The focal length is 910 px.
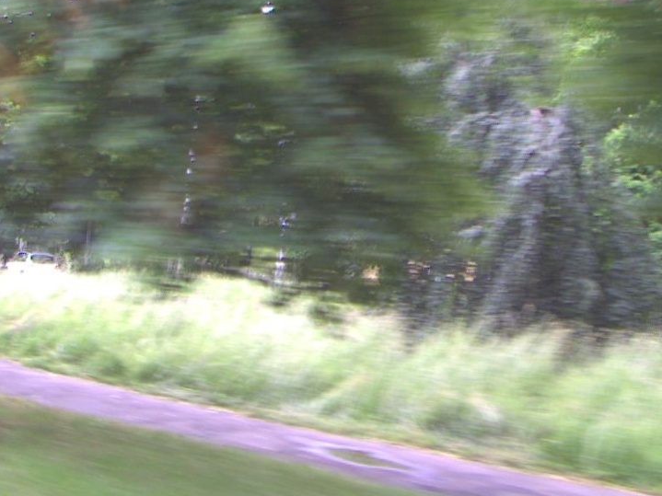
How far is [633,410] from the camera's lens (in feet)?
39.2

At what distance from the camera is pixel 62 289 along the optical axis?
20664 mm

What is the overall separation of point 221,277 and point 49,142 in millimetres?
1394

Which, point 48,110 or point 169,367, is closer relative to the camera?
point 48,110

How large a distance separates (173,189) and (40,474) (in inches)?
84.1

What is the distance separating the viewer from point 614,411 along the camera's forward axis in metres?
12.0

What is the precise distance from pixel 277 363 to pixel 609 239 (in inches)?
331

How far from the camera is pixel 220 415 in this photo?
11.9m

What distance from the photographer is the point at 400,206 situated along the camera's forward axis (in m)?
6.33

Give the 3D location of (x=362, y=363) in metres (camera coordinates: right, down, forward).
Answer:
(0.45, 1.63, 13.34)

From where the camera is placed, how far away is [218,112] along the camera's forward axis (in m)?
5.87

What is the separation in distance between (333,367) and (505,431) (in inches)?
119

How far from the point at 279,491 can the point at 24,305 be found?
15.0 metres

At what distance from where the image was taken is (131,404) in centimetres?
1196

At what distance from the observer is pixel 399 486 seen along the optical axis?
837 cm

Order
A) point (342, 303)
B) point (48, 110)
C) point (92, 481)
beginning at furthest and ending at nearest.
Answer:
point (342, 303) > point (92, 481) > point (48, 110)

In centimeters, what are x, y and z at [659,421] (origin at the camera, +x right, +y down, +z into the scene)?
(406, 207, 1142)

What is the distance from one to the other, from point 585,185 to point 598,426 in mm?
7214

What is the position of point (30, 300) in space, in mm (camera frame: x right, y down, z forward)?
(-6750, 1123, 20032)

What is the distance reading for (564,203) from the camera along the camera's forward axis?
1654cm

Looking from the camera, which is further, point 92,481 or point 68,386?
point 68,386

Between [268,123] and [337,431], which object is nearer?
[268,123]

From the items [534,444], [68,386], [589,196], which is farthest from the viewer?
[589,196]
